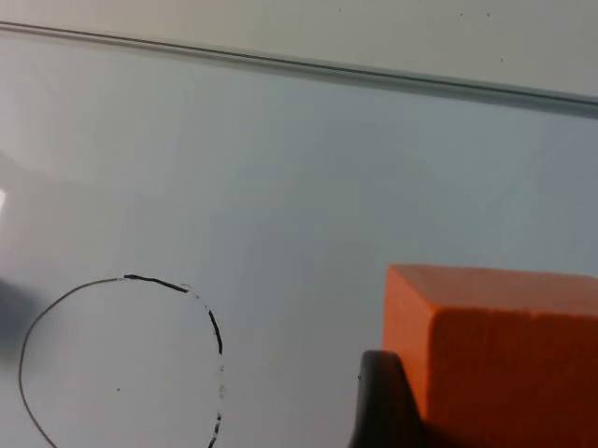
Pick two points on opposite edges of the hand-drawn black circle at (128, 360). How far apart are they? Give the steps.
True size ≈ 13.7 cm
Opposite edges: (20, 360), (222, 360)
Apparent size = 222 − 20 = 202 px
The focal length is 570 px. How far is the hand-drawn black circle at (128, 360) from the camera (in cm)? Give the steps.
Distance from the camera = focal length × true size / apparent size = 570 × 13.7 / 202 = 38.7 cm
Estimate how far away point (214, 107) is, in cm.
42.6
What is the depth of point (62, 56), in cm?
45.3
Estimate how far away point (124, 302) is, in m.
0.386
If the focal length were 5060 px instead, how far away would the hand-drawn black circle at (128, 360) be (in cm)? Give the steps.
Distance from the camera = focal length × true size / apparent size = 5060 × 13.7 / 202 = 343.2 cm
